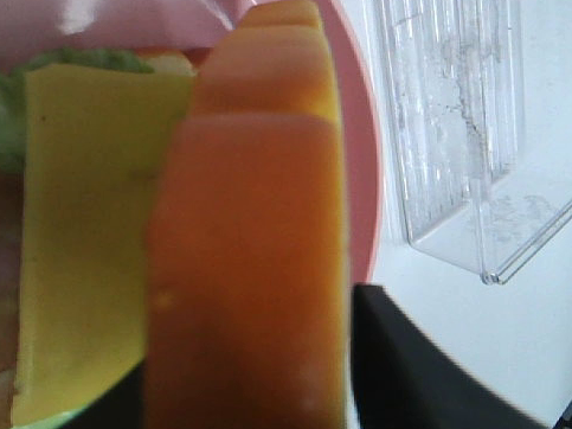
| the cheese located at (90, 213) depth estimate (centimetres) | 14.3 |
| distant one of the surface at (423, 7), the tray located at (480, 94) | tray located at (480, 94) |
| the surface at (409, 274) rearward offset from the surface at (7, 311) (centimetres) | 18.0 |
| the surface at (476, 401) distance from viewpoint (centimetres) | 7.8 |
| the surface at (181, 23) depth from viewpoint (centimetres) | 18.4 |
| the surface at (516, 97) depth value (centimetres) | 36.4 |
| the surface at (490, 181) distance from viewpoint (centimetres) | 35.5 |
| dist the cheese located at (90, 213) to the tray located at (480, 94) (centimetres) | 25.6 |
